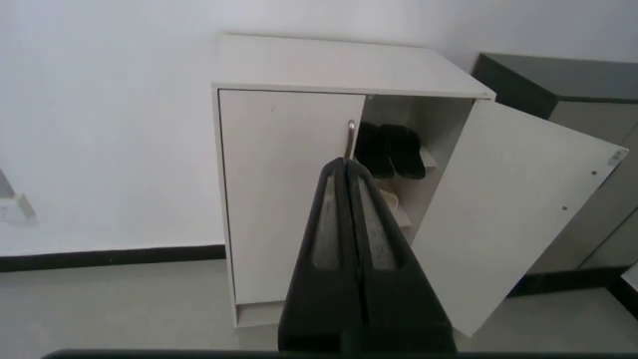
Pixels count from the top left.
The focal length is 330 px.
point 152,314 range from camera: 971 mm.
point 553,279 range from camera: 1160 mm.
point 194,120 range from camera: 813 mm.
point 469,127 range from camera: 637 mm.
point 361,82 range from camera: 552 mm.
